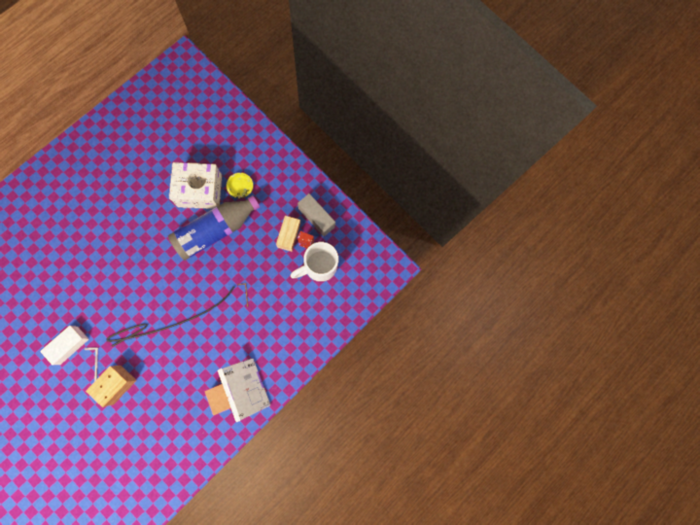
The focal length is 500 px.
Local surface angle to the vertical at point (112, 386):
89°
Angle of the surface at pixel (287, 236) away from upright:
90°
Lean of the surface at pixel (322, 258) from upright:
89°
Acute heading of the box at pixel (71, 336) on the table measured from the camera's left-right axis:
45°
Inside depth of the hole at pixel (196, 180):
5.4 cm
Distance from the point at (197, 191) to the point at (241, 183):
11.2 cm
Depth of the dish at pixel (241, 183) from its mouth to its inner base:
1.2 cm
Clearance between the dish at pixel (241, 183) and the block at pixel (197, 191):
1.6 cm
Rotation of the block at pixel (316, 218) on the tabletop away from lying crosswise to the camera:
48°
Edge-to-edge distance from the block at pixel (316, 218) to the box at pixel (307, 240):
2.9 cm
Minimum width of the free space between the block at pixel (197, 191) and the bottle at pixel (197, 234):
0.8 cm
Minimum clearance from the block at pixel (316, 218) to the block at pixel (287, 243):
2.0 cm
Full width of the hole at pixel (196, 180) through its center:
4.0 cm
